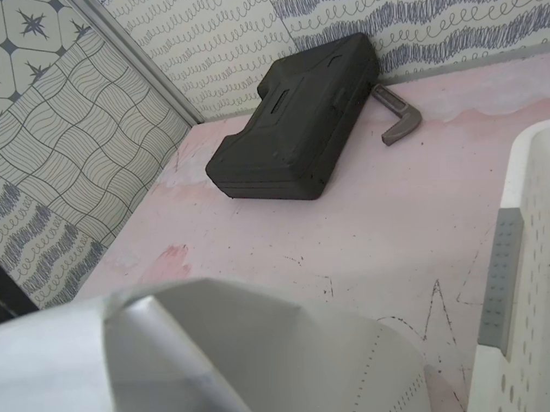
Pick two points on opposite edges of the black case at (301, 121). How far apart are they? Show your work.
Physical size: about 25.1 cm
Endpoints: (252, 197), (359, 33)
Apparent size = sqrt((359 - 252)^2 + (197 - 33)^2) = 196 px
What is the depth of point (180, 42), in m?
0.691
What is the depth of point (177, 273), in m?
0.536
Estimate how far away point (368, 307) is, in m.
0.332
